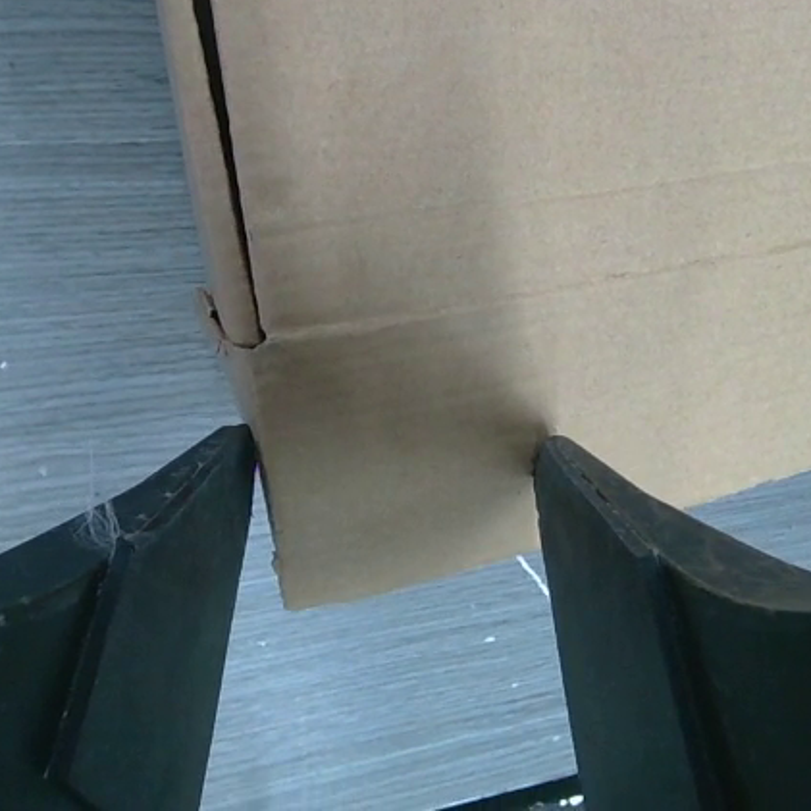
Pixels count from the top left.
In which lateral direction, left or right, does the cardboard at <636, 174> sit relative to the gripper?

Right.

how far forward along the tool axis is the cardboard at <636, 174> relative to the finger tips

Roughly 1.4 in.

